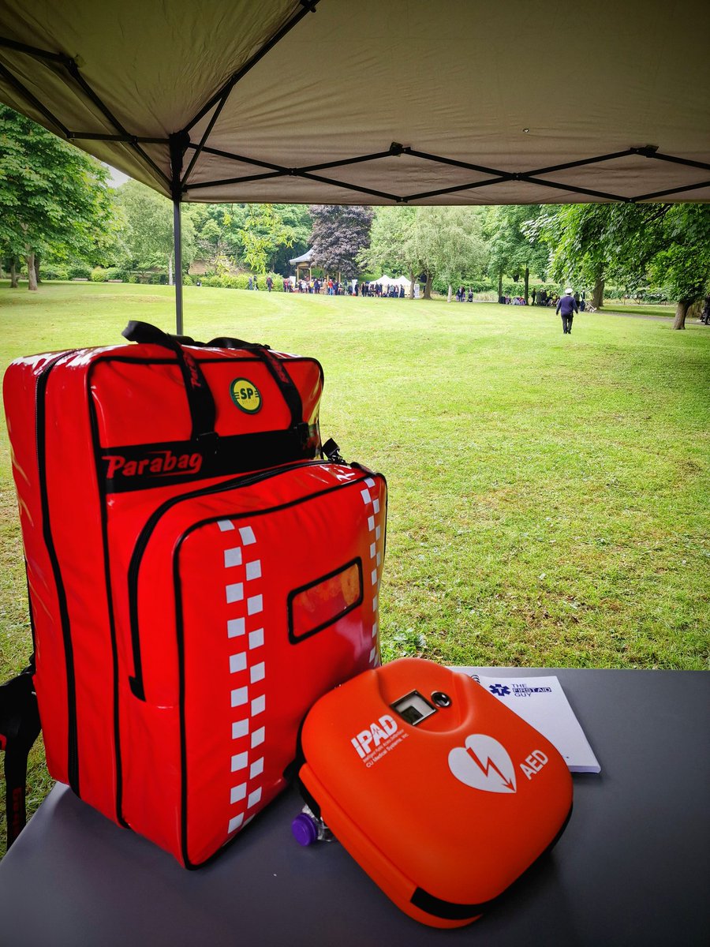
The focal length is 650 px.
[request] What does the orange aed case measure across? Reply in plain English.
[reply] About 8.9 inches.
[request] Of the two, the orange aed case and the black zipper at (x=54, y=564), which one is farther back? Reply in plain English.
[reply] That's the black zipper.
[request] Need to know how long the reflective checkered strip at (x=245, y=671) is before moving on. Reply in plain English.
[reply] I'd put the reflective checkered strip at (x=245, y=671) at 10.7 inches.
